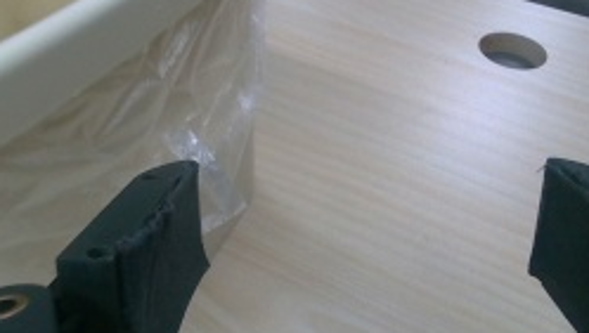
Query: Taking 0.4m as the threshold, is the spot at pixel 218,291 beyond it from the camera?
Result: no
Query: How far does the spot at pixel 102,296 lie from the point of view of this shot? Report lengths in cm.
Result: Close to 6.8cm.
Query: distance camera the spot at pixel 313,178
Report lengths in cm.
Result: I'd estimate 28.2cm.
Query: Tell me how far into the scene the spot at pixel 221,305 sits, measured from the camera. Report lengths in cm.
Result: Looks like 23.1cm.
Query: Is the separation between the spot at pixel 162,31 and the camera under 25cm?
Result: yes
